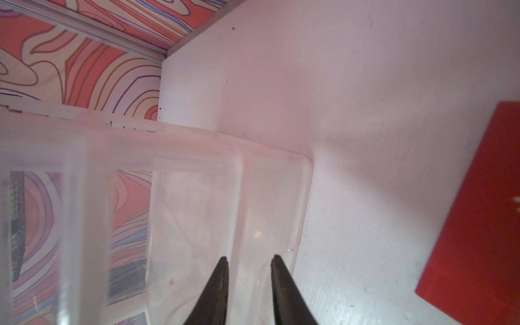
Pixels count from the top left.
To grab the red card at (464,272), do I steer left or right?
right
